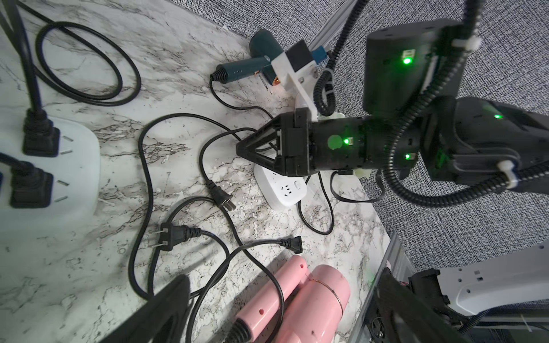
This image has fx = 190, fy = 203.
Query: When the wrist drifts right in the image from above the black plug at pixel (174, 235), is it going toward or away from the white square power strip?
Result: toward
Query: Which direction should the black plug be pushed, toward the camera or away from the camera, so it ends up the same distance from the lens as the white square power strip?
Result: away from the camera
Query: If a laser pointer's dot moved from the white square power strip to the black plug on a screen displaying this picture, would it travel right or left?
Result: left
Query: If the camera may only move in a straight line, which of the white square power strip or the black plug is the longer trip to bump?
Result: the white square power strip
